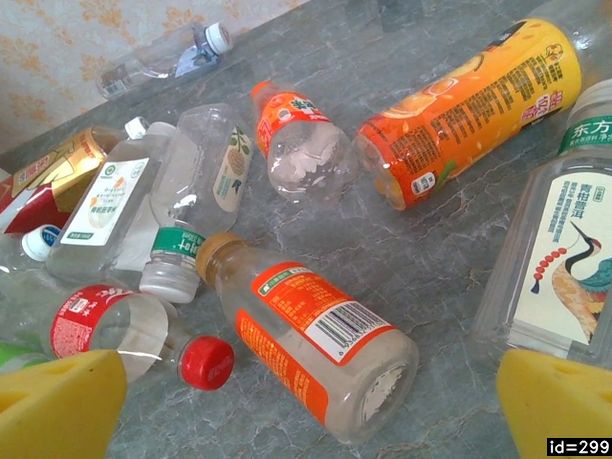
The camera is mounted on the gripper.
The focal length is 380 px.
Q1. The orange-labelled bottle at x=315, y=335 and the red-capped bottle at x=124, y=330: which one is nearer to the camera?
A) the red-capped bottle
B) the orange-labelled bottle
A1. B

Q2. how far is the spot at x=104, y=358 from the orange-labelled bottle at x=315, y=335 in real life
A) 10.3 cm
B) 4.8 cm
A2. A

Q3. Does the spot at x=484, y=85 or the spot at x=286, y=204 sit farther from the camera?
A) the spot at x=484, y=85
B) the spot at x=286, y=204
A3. B

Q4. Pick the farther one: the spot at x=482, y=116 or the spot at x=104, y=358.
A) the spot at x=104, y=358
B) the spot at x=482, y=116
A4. B

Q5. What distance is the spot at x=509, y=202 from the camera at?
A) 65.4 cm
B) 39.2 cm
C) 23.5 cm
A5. C

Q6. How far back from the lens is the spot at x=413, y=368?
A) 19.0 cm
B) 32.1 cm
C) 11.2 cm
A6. A

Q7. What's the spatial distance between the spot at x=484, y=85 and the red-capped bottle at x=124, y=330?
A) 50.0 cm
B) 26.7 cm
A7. B

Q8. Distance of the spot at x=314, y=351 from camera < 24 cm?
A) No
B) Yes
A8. B

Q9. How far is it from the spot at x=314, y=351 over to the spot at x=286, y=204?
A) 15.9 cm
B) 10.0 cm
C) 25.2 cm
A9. A

